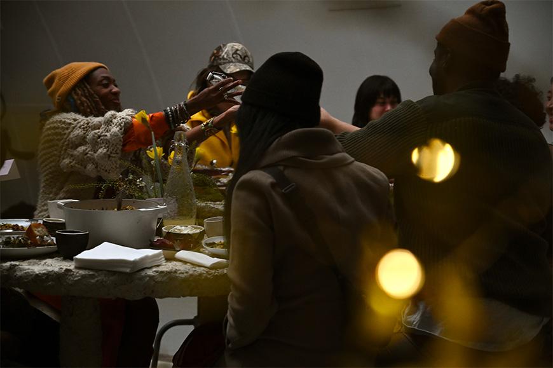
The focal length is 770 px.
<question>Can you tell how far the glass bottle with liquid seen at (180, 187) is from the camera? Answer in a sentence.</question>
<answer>The camera is separated from the glass bottle with liquid seen at (180, 187) by 2.43 metres.</answer>
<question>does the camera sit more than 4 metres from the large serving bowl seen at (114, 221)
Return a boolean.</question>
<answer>False</answer>
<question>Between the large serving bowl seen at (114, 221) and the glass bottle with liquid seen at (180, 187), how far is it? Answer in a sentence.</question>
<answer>The straight-line distance between the glass bottle with liquid seen at (180, 187) and the large serving bowl seen at (114, 221) is 0.28 metres.</answer>
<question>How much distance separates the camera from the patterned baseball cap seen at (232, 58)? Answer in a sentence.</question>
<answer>The depth of the patterned baseball cap seen at (232, 58) is 3.52 metres.</answer>
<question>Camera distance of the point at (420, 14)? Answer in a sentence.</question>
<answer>The point at (420, 14) is at a depth of 3.50 metres.</answer>
